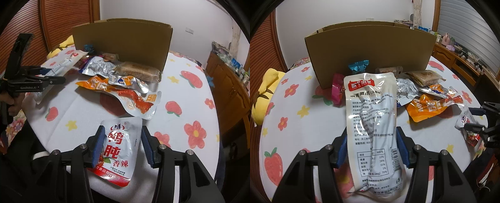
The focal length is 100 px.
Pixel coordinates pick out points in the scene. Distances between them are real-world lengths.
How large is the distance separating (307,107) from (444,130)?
0.891 feet

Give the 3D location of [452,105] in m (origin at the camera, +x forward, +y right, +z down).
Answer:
(0.180, 0.196, 0.003)

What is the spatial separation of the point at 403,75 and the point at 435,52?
4.407ft

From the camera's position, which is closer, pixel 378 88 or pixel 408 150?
pixel 408 150

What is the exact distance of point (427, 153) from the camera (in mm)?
62

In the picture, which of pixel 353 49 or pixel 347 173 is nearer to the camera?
pixel 347 173

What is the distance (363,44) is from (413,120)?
0.163 meters

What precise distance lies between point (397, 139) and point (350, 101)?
0.224 feet

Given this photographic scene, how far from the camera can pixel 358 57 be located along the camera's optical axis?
17.1cm

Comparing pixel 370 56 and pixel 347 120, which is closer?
pixel 347 120

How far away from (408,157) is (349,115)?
7.3cm

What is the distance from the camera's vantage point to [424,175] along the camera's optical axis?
0.042 metres

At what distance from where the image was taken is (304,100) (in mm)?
174

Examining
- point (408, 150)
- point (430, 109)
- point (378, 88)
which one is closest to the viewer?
point (408, 150)

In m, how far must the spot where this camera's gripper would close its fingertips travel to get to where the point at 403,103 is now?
0.066

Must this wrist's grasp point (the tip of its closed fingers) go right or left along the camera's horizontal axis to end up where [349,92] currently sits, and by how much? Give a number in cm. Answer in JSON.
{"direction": "left", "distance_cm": 3.1}

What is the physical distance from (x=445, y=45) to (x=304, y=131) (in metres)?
1.832

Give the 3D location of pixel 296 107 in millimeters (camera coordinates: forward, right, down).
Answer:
(161, -173, 7)

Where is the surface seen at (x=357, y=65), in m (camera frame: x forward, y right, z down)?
(0.160, -0.029, -0.068)

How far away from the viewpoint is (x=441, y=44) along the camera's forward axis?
1.044 metres

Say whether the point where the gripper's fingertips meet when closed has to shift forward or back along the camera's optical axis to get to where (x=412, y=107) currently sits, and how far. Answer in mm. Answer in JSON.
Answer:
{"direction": "forward", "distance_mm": 25}

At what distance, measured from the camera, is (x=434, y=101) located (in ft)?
0.498

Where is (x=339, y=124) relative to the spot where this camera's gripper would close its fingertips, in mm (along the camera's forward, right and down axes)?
(15, -56, -1)

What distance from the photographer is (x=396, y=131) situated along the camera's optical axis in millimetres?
99

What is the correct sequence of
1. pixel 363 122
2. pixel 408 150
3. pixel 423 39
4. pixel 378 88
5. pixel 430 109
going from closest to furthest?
pixel 408 150 → pixel 363 122 → pixel 378 88 → pixel 430 109 → pixel 423 39

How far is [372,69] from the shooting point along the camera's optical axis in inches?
8.14

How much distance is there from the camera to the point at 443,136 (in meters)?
0.133
